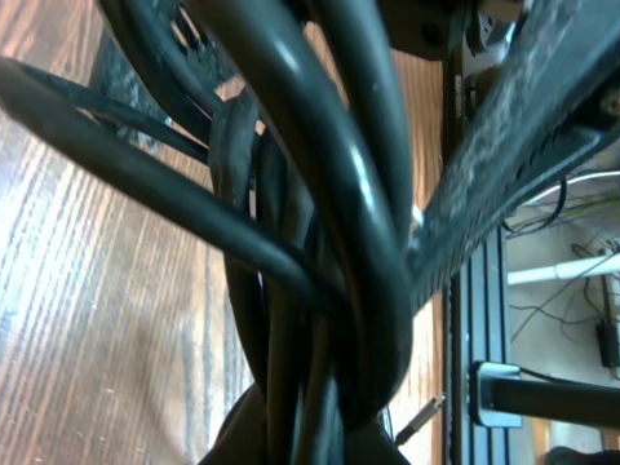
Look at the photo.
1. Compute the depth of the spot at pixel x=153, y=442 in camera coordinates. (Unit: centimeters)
21.6 centimeters.
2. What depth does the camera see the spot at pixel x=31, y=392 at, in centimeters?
19.5 centimeters.
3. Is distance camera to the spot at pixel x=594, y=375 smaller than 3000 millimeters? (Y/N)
Y.
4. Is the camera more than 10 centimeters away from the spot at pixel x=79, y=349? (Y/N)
Y.
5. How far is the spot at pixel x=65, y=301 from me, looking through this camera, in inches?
8.3 inches.
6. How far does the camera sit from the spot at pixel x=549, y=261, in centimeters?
189.2 centimeters.
